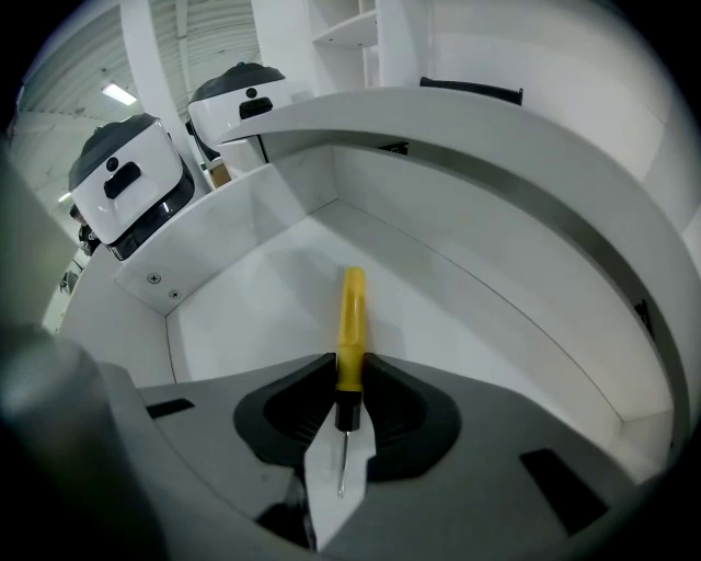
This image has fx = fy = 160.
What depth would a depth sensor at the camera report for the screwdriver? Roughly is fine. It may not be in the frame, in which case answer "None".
About 11 cm
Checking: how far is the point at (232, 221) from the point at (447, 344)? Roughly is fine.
About 22 cm
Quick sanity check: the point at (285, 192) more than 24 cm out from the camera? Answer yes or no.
No
